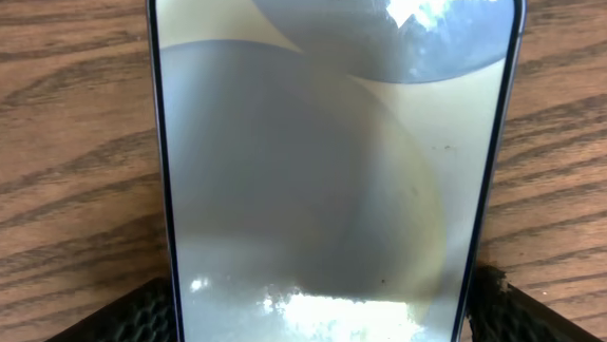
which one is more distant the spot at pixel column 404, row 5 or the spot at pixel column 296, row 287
I'd go with the spot at pixel column 296, row 287.
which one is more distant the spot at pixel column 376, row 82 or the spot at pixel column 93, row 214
I'd go with the spot at pixel column 93, row 214.
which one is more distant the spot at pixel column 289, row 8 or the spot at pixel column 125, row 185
I'd go with the spot at pixel column 125, row 185.
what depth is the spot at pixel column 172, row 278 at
89 millimetres from the camera.
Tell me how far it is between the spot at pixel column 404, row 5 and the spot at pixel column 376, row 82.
Close to 16 millimetres.
